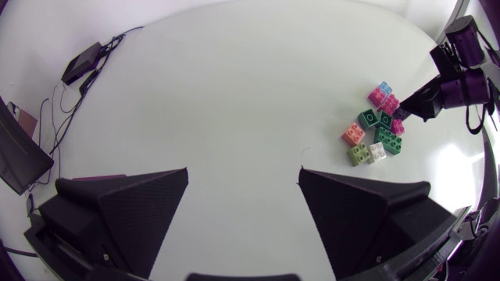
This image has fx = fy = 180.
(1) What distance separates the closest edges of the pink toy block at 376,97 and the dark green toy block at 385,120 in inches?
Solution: roughly 0.8 inches
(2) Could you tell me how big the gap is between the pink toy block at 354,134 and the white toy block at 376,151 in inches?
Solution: roughly 0.8 inches
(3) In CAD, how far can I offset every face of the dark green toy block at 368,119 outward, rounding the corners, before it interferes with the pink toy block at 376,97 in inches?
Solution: roughly 1.3 inches
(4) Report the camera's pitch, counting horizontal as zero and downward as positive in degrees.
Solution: roughly 70°
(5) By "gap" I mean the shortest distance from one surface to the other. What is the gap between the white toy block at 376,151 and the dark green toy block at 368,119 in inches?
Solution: roughly 1.2 inches
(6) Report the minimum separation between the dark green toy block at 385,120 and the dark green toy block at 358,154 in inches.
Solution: roughly 2.3 inches
